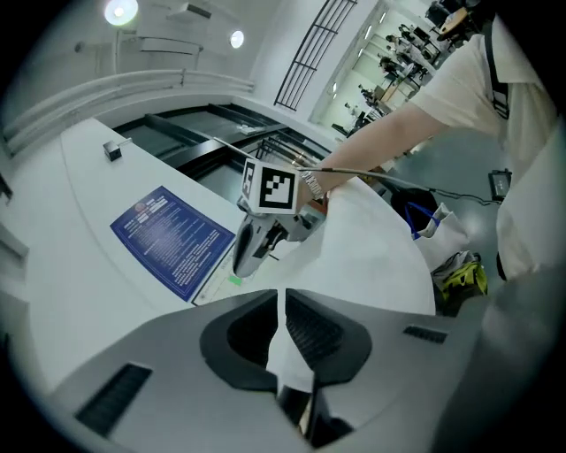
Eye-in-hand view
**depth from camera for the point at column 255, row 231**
214 millimeters

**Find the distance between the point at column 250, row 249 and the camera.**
206 millimeters

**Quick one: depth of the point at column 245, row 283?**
441 millimeters

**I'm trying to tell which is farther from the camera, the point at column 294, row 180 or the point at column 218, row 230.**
The point at column 218, row 230

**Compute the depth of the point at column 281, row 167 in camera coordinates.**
170 millimeters

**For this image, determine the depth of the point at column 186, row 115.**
2141 millimeters

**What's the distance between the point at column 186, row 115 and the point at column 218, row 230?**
3517 millimeters

